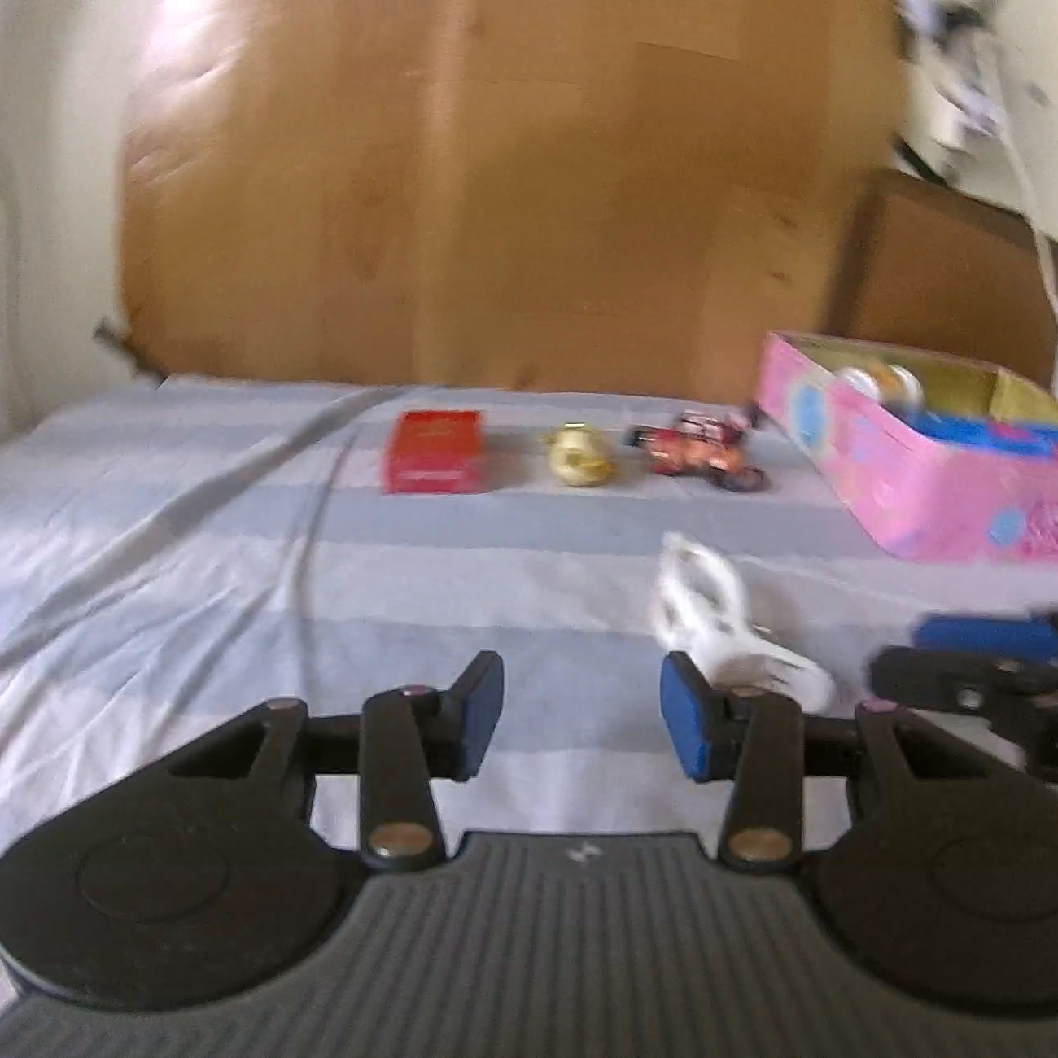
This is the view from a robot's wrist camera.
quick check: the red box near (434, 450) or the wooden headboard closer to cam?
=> red box
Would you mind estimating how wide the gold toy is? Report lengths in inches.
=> 1.4
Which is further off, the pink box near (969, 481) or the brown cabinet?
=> brown cabinet
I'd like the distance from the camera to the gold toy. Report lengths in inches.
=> 12.9
